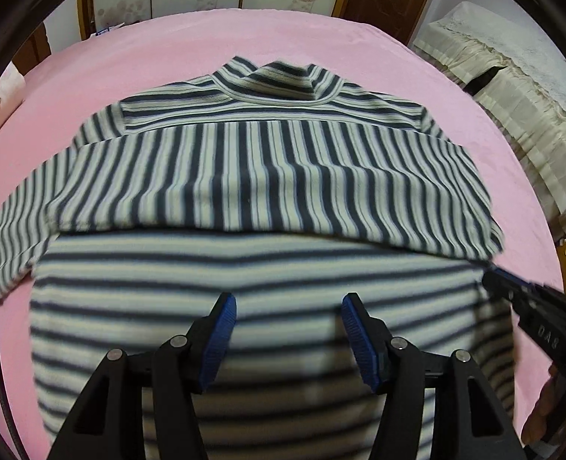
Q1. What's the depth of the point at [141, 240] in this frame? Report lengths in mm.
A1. 126mm.

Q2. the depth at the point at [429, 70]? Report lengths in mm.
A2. 475mm.

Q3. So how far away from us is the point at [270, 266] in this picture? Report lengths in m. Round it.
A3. 0.13m.

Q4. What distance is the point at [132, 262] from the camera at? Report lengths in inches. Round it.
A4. 5in.

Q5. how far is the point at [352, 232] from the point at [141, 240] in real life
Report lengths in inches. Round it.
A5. 5in.

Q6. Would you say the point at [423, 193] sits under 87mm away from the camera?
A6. No.

